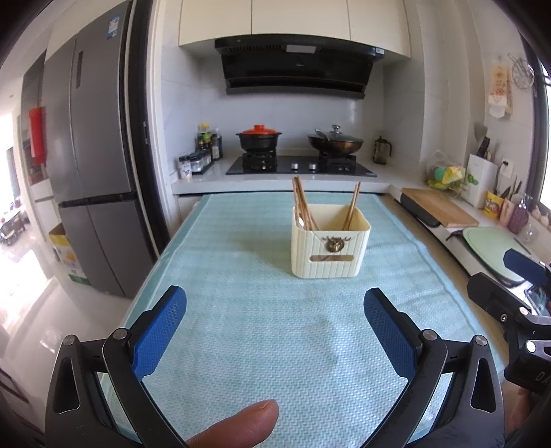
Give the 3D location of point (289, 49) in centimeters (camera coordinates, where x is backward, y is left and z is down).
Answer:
(-85.0, -8.4, -96.3)

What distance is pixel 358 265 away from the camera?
1.469ft

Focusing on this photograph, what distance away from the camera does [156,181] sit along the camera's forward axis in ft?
2.69

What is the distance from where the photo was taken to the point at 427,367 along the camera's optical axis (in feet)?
0.15

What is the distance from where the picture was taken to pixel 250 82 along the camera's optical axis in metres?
1.07

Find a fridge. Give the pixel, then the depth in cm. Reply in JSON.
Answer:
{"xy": [93, 193], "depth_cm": 84.4}

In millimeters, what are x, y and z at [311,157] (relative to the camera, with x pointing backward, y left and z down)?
(-1307, -243, -454)

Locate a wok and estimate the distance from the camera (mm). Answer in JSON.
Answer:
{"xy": [335, 141], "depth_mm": 971}

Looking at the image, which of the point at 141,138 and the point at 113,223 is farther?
the point at 113,223

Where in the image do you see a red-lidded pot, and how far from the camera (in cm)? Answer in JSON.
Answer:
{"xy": [259, 137], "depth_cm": 102.6}

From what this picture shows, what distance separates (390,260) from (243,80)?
4.012 ft

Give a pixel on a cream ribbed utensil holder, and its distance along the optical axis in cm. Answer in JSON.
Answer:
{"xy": [329, 241], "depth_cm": 41.3}

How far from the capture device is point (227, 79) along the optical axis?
102.6 cm

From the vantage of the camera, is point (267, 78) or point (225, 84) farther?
point (225, 84)

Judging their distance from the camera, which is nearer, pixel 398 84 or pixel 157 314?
pixel 157 314

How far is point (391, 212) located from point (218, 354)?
2.553ft

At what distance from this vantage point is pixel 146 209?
2.896ft

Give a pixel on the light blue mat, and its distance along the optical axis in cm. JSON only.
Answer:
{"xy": [262, 310], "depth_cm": 39.3}

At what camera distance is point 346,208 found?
0.51 meters

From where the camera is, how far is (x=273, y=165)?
109.4cm

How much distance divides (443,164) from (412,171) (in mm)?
203

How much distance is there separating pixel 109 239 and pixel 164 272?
86.1 cm
